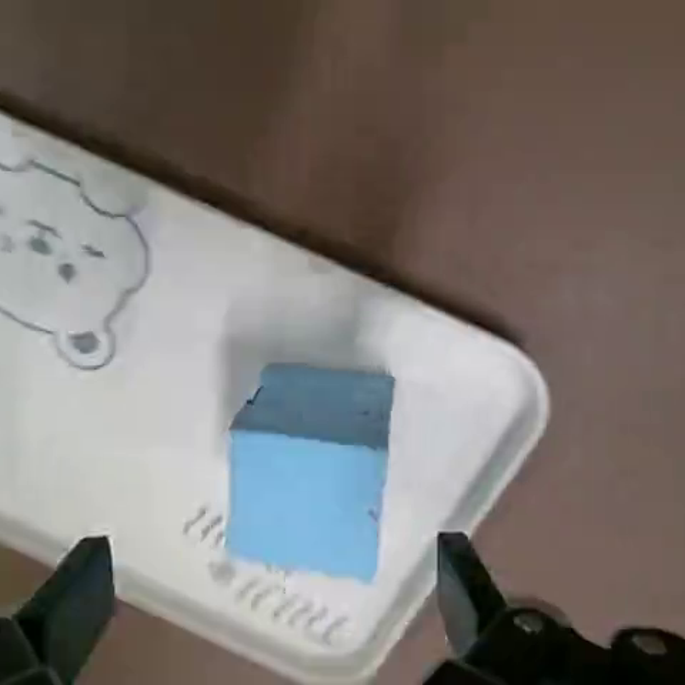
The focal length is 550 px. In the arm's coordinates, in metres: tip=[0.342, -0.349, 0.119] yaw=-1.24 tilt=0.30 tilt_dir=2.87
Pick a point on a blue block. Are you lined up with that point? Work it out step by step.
Blue block: at (304, 495)
Spot straight below the gripper: (312, 439)
Offset right in the image ≈ -0.002 m
Offset up in the image ≈ -0.022 m
Image right, in the arm's axes = (cos(yaw), sin(yaw)) = (cos(-1.24), sin(-1.24)) = (0.325, -0.946)
Image up, in the arm's axes = (-sin(yaw), cos(yaw)) = (0.946, 0.325)
Move = offset right * image right + offset up * image up = -0.002 * (0.325, -0.946) + (-0.022) * (0.946, 0.325) = (-0.021, -0.005) m
Target = tip + move = (0.342, -0.349) + (-0.021, -0.005) = (0.321, -0.354) m
Distance to move = sqrt((-0.021)^2 + (-0.005)^2) = 0.022 m
Lined up (within 0.02 m)? 0.022 >= 0.02, so no
